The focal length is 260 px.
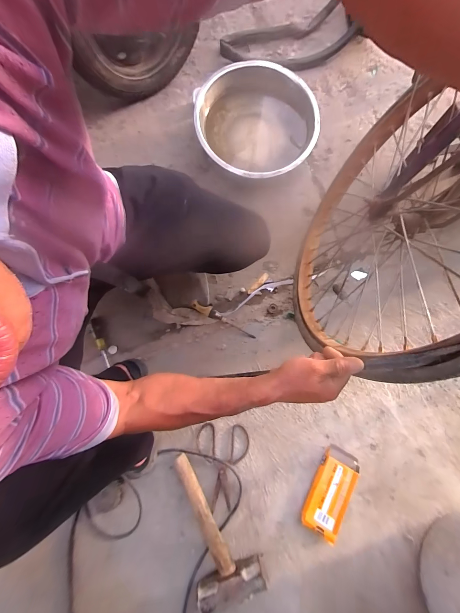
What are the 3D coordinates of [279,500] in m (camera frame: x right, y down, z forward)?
(0.114, 0.450, 0.591)

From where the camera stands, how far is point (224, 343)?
2.456ft

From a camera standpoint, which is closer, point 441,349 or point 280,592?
point 441,349

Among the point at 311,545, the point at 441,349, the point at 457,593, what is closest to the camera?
the point at 441,349

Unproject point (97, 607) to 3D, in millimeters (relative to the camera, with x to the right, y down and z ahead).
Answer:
(-306, 698, 590)

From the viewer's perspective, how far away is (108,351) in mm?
757

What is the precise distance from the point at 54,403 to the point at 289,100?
1018 mm

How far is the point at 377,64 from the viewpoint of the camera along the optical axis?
0.94 m

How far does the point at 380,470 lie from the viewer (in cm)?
60.6

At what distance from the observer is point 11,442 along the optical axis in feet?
0.78

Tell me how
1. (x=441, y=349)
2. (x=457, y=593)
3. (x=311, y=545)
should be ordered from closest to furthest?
(x=441, y=349)
(x=457, y=593)
(x=311, y=545)

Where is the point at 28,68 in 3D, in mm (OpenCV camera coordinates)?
(-110, -130, 139)

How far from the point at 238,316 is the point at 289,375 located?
434 mm

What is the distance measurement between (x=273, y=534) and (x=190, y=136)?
3.798 ft

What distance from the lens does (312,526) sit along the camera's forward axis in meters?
0.56

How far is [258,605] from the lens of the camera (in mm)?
559

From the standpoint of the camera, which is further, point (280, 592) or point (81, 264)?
point (280, 592)

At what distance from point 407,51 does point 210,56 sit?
107.4 centimetres

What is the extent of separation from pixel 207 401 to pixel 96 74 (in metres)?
0.95

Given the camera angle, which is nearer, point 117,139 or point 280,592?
point 280,592

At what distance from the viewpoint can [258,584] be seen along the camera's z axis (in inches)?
19.65

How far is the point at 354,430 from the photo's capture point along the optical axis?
0.64 m

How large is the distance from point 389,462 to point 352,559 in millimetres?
269
